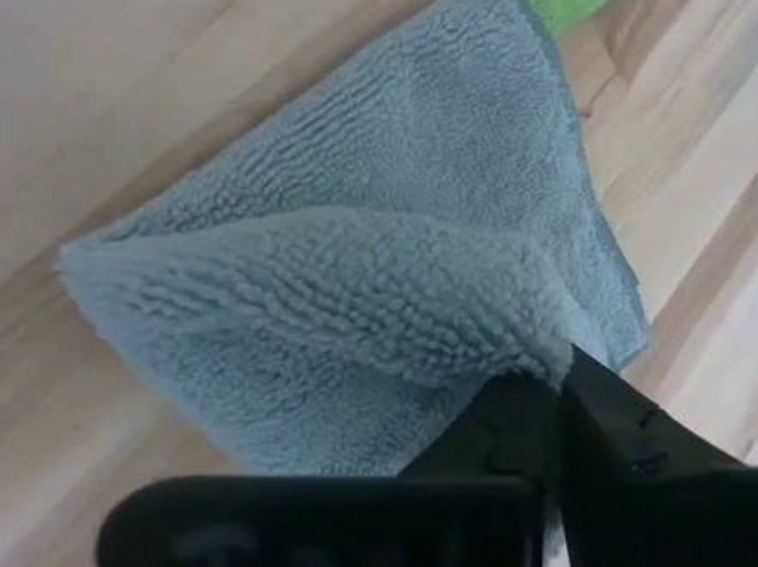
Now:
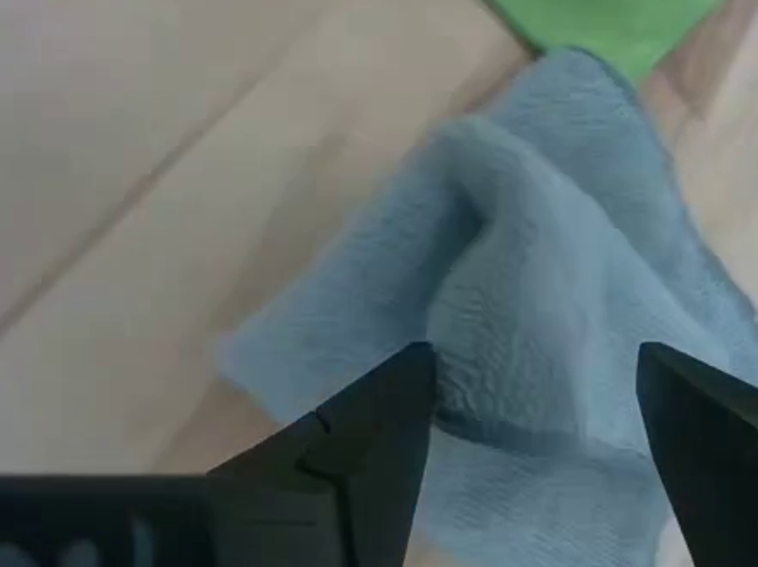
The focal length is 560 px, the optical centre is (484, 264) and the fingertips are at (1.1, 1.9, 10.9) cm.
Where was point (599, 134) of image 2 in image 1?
[509, 84]
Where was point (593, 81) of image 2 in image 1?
[511, 25]
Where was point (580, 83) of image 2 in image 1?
[497, 25]
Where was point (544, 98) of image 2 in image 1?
[457, 34]
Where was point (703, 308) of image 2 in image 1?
[591, 278]
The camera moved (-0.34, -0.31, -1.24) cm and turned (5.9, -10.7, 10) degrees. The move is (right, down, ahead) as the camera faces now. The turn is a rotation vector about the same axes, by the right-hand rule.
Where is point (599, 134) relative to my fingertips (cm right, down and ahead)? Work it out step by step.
Match in image 1: (509, 84)
Lens distortion: too large to triangulate
Depth: about 17.3 cm
Right of the camera = (x - centre x) * depth / focal length = (599 - 484) * 17.3 / 560 = 3.6 cm
Down from the camera = (y - centre y) * depth / focal length = (134 - 264) * 17.3 / 560 = -4.0 cm
From the fingertips = (right, down, depth) - fingertips = (3.6, -4.0, 17.3) - (1.1, 1.9, 10.9) = (2.5, -5.9, 6.4) cm
Between the fingers? no
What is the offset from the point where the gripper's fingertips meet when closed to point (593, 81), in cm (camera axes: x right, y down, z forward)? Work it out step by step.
Match in image 1: (511, 25)
Lens distortion: too large to triangulate
Depth: about 17.2 cm
Right of the camera = (x - centre x) * depth / focal length = (593 - 484) * 17.2 / 560 = 3.3 cm
Down from the camera = (y - centre y) * depth / focal length = (81 - 264) * 17.2 / 560 = -5.6 cm
From the fingertips = (right, down, depth) - fingertips = (3.3, -5.6, 17.2) - (1.1, 1.9, 10.9) = (2.2, -7.5, 6.3) cm
Between the fingers? no
